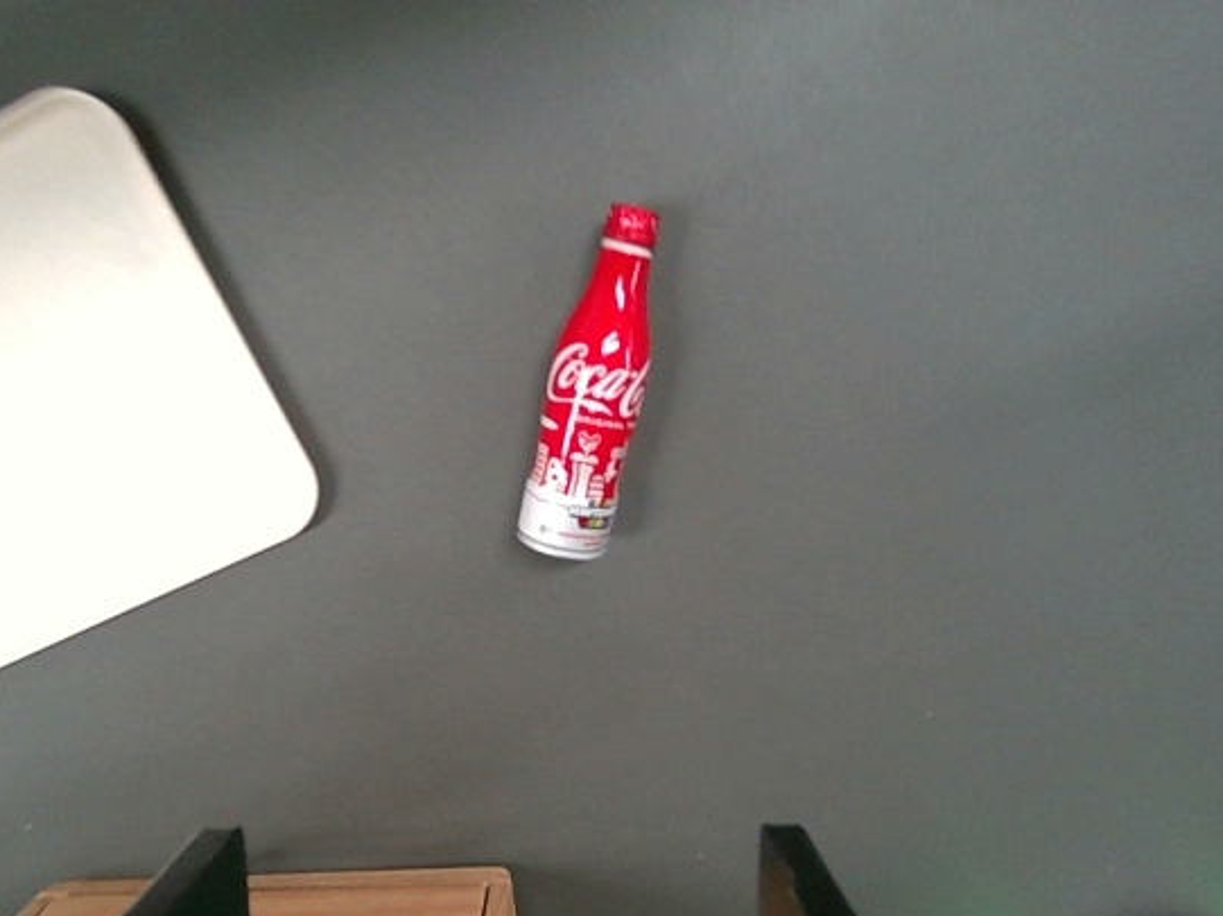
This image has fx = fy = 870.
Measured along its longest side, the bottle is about 18.5 centimeters.
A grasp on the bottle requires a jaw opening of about 5.0 centimeters.
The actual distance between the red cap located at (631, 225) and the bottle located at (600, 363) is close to 7.1 centimeters.
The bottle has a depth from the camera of 44.9 centimeters.
